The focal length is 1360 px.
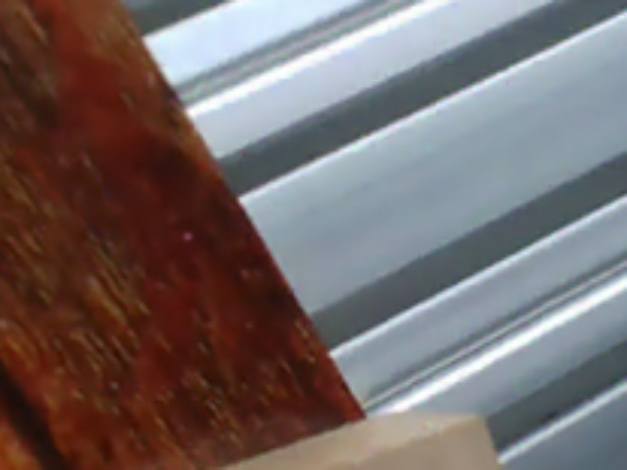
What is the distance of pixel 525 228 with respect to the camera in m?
0.32

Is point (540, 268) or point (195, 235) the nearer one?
point (195, 235)

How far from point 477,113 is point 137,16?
80mm

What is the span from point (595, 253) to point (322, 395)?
2.96 inches

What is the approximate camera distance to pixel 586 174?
32.4cm

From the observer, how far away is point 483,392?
312mm

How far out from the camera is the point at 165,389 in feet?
0.96

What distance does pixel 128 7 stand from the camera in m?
0.30

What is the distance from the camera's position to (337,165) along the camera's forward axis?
309 mm

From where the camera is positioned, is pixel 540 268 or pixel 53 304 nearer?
pixel 53 304

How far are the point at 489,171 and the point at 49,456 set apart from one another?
0.387 ft

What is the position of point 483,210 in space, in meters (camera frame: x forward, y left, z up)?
(0.317, -0.039, 0.006)

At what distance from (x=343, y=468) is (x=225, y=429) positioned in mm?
62

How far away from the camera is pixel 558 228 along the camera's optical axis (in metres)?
0.32

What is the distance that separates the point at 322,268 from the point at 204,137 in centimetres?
3.9

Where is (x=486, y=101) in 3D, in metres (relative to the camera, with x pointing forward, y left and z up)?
(0.320, -0.040, 0.031)

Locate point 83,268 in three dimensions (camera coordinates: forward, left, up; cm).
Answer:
(29.2, 4.8, -0.7)

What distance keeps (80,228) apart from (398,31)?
0.09 meters

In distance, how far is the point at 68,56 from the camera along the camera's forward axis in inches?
11.66

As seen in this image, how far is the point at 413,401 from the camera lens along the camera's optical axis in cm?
30.7
